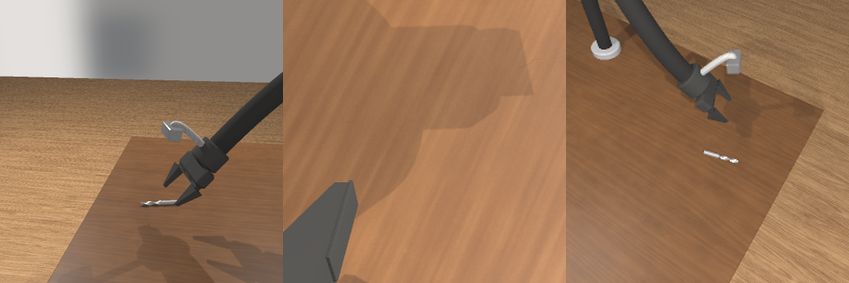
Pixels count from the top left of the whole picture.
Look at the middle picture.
(1) Is point 361,133 less than 11 cm from the camera?
[1] No
[2] Yes
Solution: [1]
(2) How far off is point 361,262 from whoever took this picture?
[1] 20.5 cm
[2] 40.2 cm
Solution: [1]
(3) What depth does the camera see point 547,136 at?
[1] 20.3 cm
[2] 37.3 cm
[3] 6.0 cm
[4] 11.0 cm
Solution: [1]
(4) What distance is point 412,98 from the camera at?
[1] 41.2 cm
[2] 20.8 cm
[3] 29.3 cm
Solution: [2]
